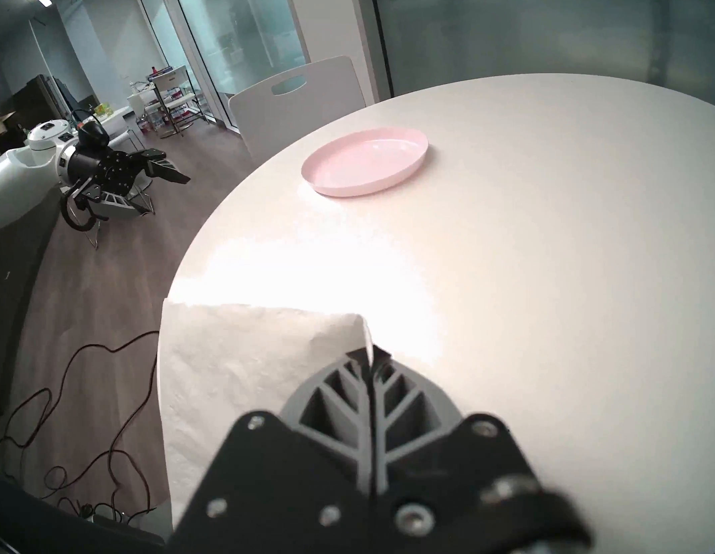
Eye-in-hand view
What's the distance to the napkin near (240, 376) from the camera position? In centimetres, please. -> Approximately 14.2 centimetres
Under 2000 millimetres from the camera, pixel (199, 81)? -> No
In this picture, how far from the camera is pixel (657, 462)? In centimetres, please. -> Approximately 13.8 centimetres
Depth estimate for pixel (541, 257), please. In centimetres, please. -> Approximately 26.5 centimetres
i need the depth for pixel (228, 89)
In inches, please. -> Approximately 130.1 inches
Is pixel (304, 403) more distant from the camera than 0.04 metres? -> Yes
